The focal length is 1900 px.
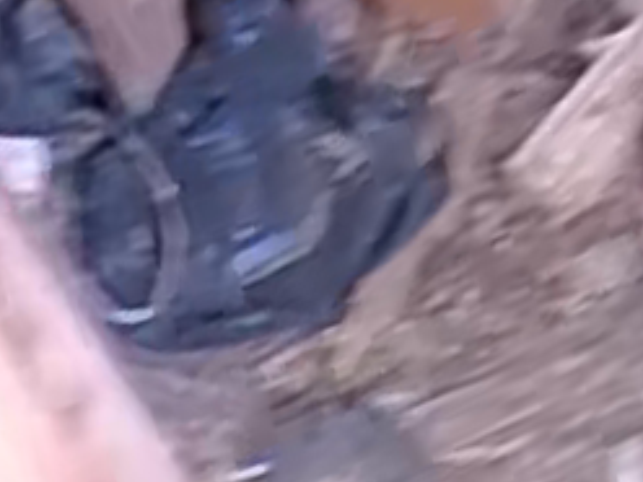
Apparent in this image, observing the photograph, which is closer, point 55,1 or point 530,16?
point 55,1

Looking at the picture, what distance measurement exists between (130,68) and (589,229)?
207 mm

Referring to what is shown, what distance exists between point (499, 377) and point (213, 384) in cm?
11.4

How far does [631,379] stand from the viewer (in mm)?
758

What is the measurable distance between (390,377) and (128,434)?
119mm

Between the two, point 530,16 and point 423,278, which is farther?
point 530,16

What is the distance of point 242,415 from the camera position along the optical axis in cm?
75.4

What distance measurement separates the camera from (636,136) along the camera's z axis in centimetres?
82.4

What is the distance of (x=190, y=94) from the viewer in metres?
0.802

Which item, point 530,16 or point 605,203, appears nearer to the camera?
point 605,203

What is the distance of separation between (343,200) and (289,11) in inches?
3.33

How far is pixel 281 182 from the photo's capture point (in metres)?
0.807

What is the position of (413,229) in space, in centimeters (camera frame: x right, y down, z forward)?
(3.9, -0.5, 80.0)

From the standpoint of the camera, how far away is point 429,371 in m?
0.767

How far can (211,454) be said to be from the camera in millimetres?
746

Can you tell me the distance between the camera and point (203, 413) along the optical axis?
0.753 meters

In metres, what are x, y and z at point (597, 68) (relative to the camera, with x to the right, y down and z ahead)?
(0.123, -0.076, 0.839)

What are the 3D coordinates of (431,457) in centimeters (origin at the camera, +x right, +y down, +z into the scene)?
(4.3, 8.4, 74.4)

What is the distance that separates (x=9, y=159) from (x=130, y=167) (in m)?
0.057

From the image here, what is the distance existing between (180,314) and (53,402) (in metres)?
0.124

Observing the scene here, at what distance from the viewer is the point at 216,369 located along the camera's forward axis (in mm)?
765
